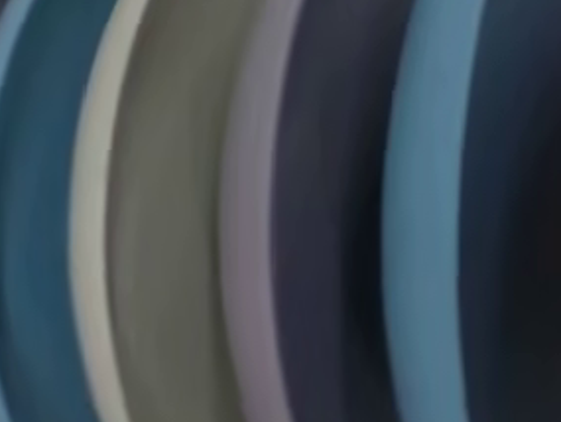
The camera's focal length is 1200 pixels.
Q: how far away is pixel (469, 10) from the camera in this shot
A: 19.9 cm
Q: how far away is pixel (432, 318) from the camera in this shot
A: 20.4 cm
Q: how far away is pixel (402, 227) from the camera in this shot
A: 20.8 cm
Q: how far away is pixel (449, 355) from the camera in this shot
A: 20.3 cm
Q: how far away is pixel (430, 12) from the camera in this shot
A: 20.7 cm
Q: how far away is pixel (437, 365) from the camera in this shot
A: 20.5 cm
